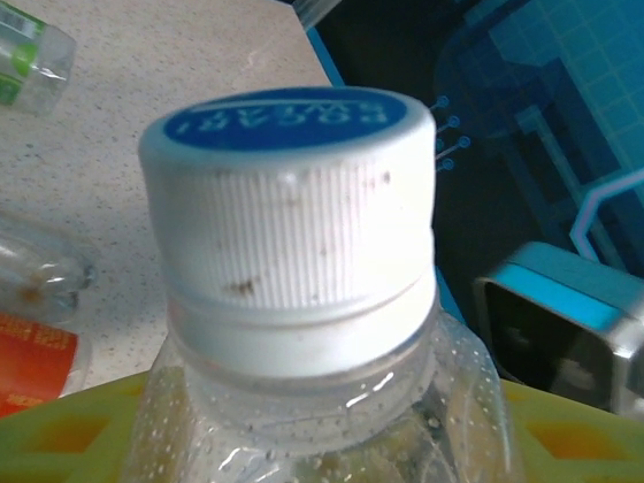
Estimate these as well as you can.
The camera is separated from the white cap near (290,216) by 2.2 inches.
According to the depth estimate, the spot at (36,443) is 2.6 inches from the camera.
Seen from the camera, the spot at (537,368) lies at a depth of 5.6 inches.
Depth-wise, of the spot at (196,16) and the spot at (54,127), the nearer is the spot at (54,127).
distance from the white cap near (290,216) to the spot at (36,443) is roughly 2.1 inches
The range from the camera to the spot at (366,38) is 29.5 inches.
